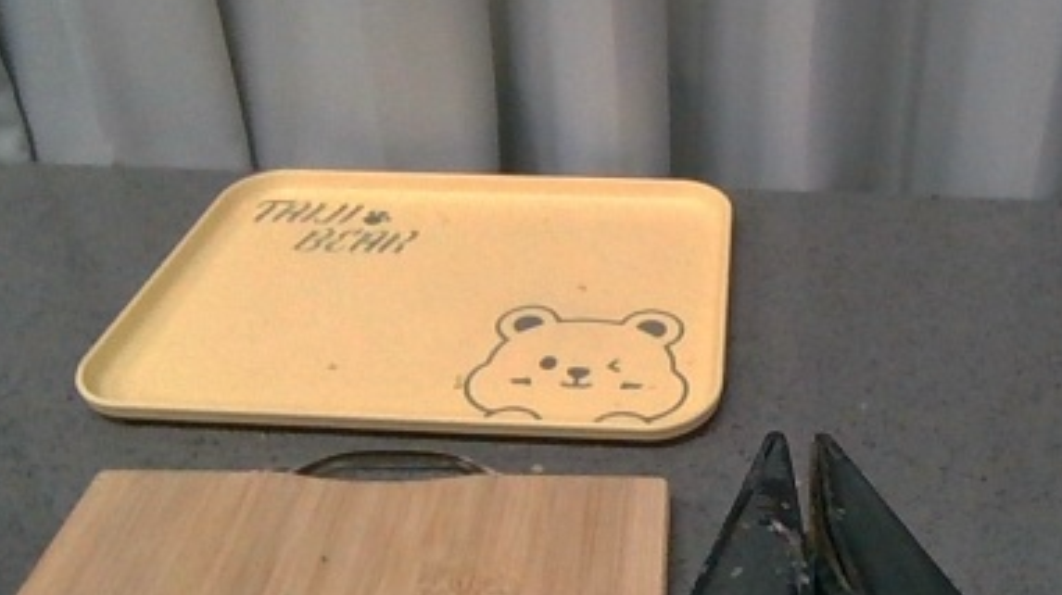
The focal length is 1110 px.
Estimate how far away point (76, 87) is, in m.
0.713
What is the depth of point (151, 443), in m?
0.506
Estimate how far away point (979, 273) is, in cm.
63.0
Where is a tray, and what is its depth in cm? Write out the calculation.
Pixel: (326, 298)
Edge pixels: (137, 294), (723, 311)
Span in pixels = sqrt((723 - 137)^2 + (311 - 294)^2) = 586 px
Actual span ≈ 31.4 cm
Depth = focal length * actual span / span in pixels = 1110 * 31.4 / 586 = 59.5 cm
